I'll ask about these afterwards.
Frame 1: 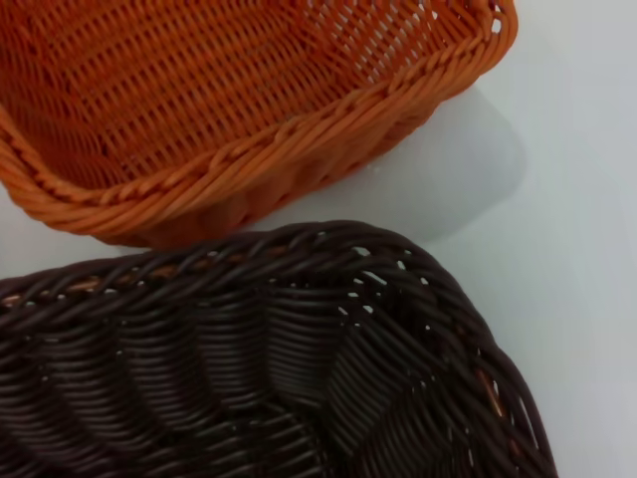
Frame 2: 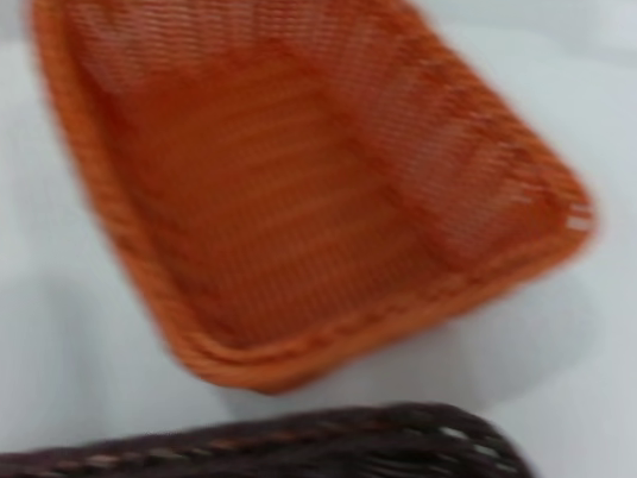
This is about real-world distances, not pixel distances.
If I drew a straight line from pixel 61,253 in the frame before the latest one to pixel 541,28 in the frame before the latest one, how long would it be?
Estimated: 28.0 cm.
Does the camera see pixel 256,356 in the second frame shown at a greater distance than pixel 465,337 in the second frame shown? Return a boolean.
false
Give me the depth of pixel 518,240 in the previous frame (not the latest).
Looks like 28.3 cm.
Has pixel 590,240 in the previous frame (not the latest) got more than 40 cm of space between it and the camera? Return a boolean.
false
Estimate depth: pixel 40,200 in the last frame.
It's about 42.3 cm away.
